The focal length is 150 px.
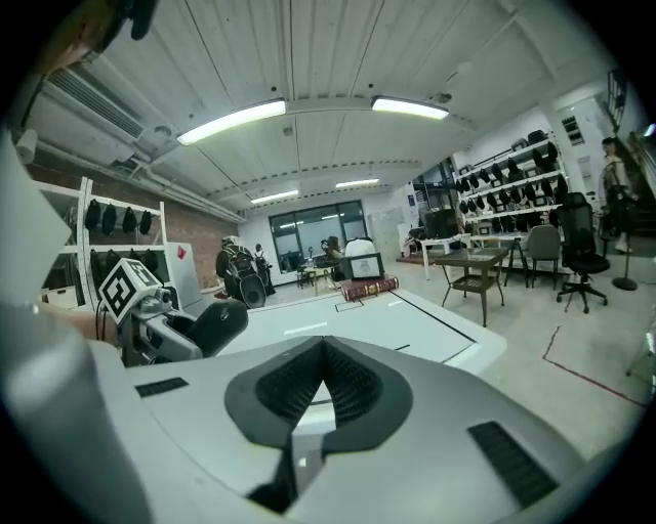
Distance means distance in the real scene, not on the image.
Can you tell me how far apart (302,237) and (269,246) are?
40.79 inches

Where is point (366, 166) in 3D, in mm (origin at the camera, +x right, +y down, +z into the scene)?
(973, -2378, 3523)

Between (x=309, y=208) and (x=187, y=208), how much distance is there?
3.083 meters

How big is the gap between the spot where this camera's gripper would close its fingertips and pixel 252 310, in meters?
0.726

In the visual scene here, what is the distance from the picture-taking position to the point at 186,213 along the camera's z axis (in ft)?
8.003

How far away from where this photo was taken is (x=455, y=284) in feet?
4.699

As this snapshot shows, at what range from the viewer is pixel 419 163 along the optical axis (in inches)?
144.69

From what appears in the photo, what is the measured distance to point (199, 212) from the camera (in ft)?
9.552

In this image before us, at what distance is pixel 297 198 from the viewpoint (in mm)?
4332

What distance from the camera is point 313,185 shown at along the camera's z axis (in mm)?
4121

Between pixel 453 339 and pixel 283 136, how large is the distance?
9.716ft

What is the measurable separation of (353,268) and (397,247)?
4.866 meters

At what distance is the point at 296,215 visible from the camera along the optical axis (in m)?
4.355

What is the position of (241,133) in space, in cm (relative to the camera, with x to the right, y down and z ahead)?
(-125.0, -182.9, 169.3)

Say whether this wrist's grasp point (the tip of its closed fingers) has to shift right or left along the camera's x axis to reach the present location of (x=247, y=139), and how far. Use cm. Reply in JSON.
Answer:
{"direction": "left", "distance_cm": 122.8}

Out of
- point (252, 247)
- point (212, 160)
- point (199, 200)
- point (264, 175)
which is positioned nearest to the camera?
point (212, 160)

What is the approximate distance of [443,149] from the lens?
2.850 m

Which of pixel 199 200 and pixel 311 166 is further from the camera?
pixel 311 166

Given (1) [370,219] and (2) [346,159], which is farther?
(1) [370,219]

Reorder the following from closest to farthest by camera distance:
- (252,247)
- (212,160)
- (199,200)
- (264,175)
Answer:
1. (212,160)
2. (199,200)
3. (264,175)
4. (252,247)

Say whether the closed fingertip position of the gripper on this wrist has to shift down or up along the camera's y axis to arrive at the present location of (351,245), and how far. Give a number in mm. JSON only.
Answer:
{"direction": "up", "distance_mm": 298}

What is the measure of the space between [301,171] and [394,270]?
11.281 ft

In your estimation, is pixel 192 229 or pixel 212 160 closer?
pixel 212 160

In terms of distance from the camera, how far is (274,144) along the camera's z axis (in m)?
2.188

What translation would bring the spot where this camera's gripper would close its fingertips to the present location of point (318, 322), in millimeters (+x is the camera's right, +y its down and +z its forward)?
(-24, 146, 361)

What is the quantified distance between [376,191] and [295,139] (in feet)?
10.275

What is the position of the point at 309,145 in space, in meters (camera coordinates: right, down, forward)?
(-0.348, -2.100, 2.462)
